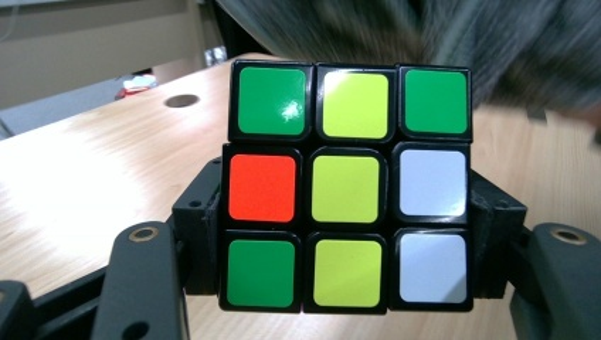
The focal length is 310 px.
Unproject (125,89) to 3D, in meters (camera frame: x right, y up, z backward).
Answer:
(-1.155, 0.530, -2.021)

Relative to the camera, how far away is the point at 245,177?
0.074 m

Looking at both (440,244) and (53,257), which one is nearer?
(440,244)

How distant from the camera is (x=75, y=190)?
0.940 ft

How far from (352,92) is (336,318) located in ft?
0.519

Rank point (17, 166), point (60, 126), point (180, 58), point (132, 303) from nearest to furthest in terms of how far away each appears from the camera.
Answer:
point (132, 303), point (17, 166), point (60, 126), point (180, 58)

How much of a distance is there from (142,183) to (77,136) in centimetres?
15.0

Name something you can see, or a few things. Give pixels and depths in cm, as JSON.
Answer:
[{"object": "cube", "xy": [347, 187], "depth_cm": 7.3}]

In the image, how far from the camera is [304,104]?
73mm

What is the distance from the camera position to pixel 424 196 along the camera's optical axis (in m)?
0.073

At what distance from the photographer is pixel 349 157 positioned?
7.3cm

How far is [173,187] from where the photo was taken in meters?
0.289

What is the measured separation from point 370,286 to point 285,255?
0.069 ft

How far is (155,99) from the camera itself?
45.8cm

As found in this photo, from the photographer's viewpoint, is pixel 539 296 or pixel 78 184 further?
pixel 78 184

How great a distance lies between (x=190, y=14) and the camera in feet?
5.542

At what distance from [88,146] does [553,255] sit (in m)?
0.414

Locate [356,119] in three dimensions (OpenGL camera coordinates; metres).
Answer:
(0.013, 0.012, -0.073)
